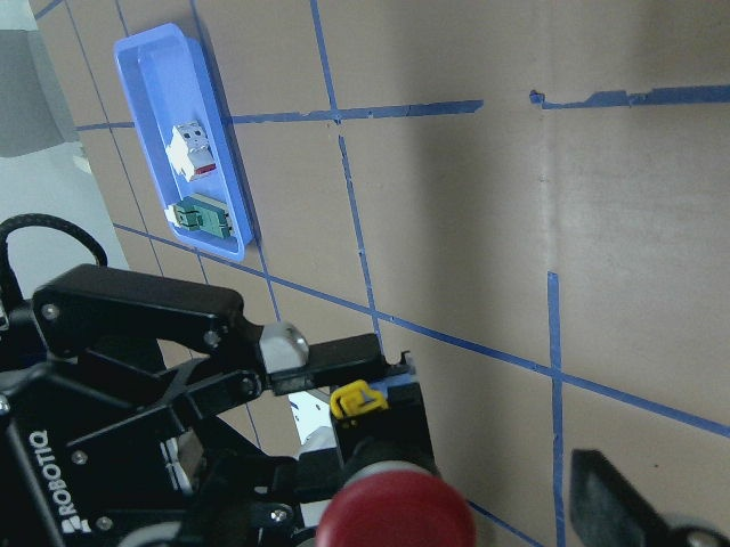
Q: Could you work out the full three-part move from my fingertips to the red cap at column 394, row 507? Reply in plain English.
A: About 0.5 cm to the left, 0.2 cm down and 1.9 cm back.
